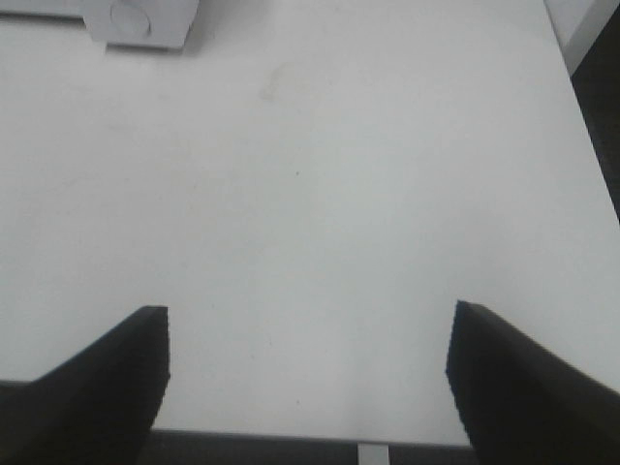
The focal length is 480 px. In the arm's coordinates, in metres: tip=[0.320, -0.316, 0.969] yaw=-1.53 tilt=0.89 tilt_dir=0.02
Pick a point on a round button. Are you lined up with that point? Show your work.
Round button: pixel (128, 16)
Going straight down, the gripper lands at: (291, 438)
Error right in the image ≈ -0.158 m
Error up in the image ≈ 0.357 m
Image right, in the arm's axes = (cos(yaw), sin(yaw)) = (cos(-1.53), sin(-1.53)) = (0.041, -0.999)
Image up, in the arm's axes = (-sin(yaw), cos(yaw)) = (0.999, 0.041)
Move = error right * image right + error up * image up = -0.158 * (0.041, -0.999) + 0.357 * (0.999, 0.041) = (0.350, 0.172) m
New position = tip + move = (0.320, -0.316) + (0.350, 0.172) = (0.670, -0.144) m
Length of the move = sqrt(0.350^2 + 0.172^2) = 0.390 m
Lined up (within 0.02 m)? 0.390 >= 0.02, so no
